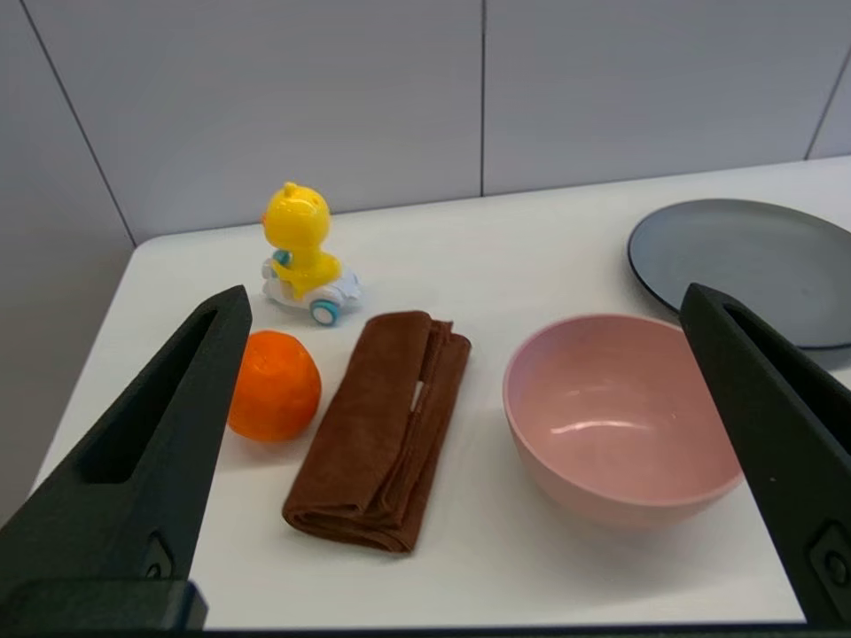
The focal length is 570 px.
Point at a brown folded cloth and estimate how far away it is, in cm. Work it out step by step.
Pixel: (377, 434)
Endpoints: (345, 542), (410, 311)
Span in the image = sqrt((410 - 345)^2 + (542 - 311)^2) = 240 px
Real span ≈ 17.4 cm
Depth = focal length * real span / span in the image = 570 * 17.4 / 240 = 41.3 cm
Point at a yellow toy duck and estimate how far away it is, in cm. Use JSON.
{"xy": [301, 253], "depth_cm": 48.2}
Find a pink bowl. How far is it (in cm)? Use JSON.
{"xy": [617, 421], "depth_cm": 39.9}
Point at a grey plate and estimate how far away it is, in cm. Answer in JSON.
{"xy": [768, 265], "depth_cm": 52.8}
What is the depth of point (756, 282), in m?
0.51
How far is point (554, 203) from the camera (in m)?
0.65
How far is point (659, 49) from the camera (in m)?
0.58
